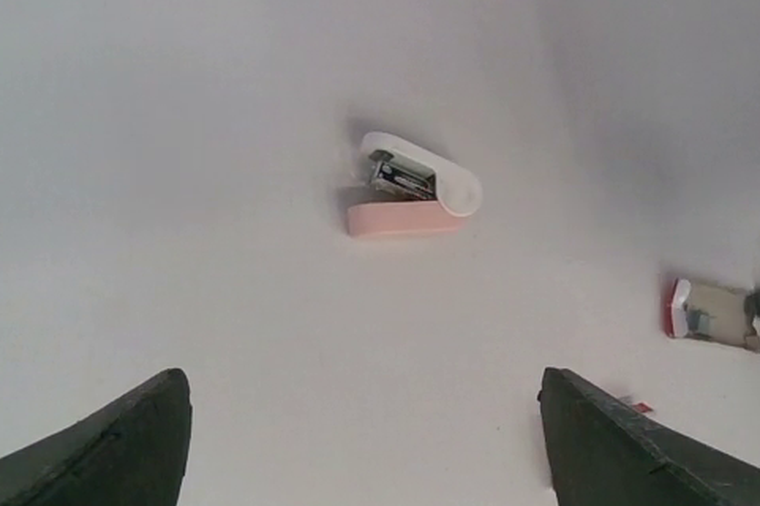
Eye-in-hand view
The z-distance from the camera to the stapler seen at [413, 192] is 34cm.
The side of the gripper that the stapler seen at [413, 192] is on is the right.
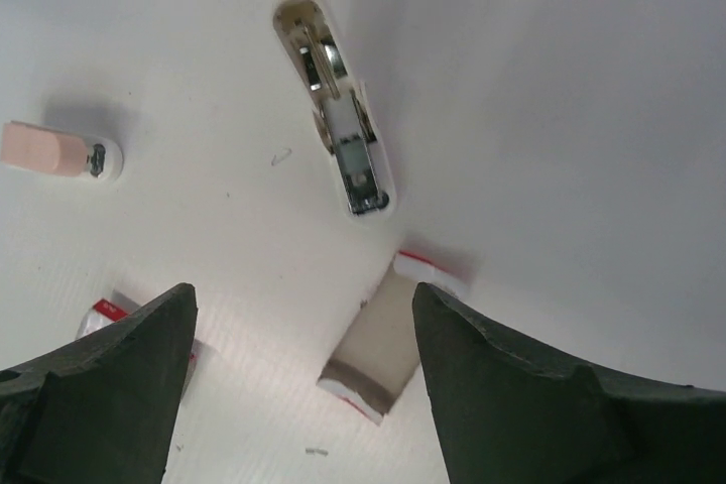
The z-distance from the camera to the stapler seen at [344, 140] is 19cm.
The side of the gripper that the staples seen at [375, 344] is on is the right.
